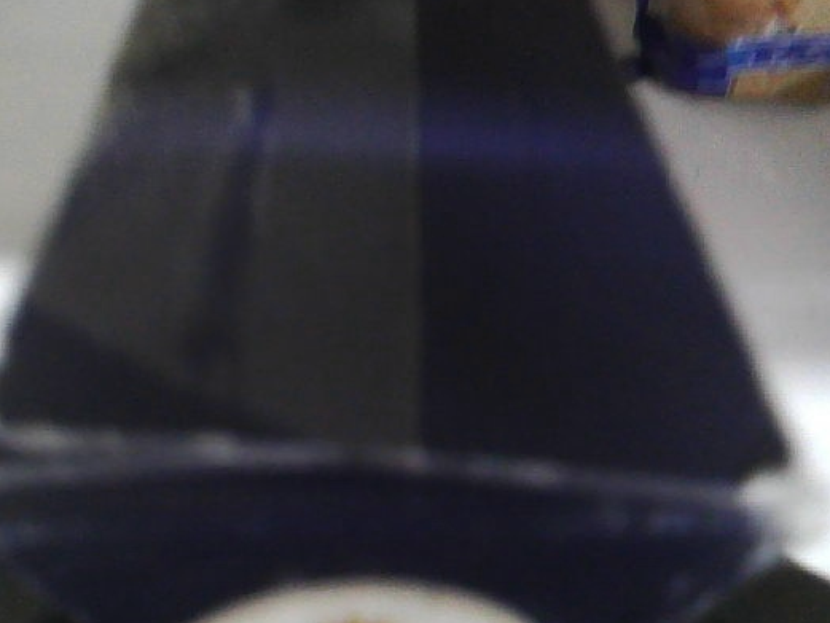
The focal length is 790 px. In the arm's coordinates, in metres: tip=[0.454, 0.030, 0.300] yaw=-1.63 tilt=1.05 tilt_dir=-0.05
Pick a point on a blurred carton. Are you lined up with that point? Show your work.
Blurred carton: pixel (403, 292)
Spot straight below the gripper: (354, 447)
Offset right in the picture ≈ 0.003 m
Offset up in the picture ≈ -0.013 m, after correcting for the viewing angle (in raw pixels, the point is above the landing spot)
Picture right, in the arm's axes = (cos(yaw), sin(yaw)) = (cos(-1.63), sin(-1.63)) = (-0.059, -0.998)
Picture up, in the arm's axes = (-sin(yaw), cos(yaw)) = (0.998, -0.059)
Move = offset right × picture right + offset up × picture up = 0.003 × (-0.059, -0.998) + (-0.013) × (0.998, -0.059) = (-0.013, -0.002) m
Target = tip + move = (0.454, 0.030) + (-0.013, -0.002) = (0.441, 0.028) m
Length of the move = √((-0.013)² + (-0.002)²) = 0.013 m
Lined up (within 0.02 m)? 0.013 < 0.02, so yes
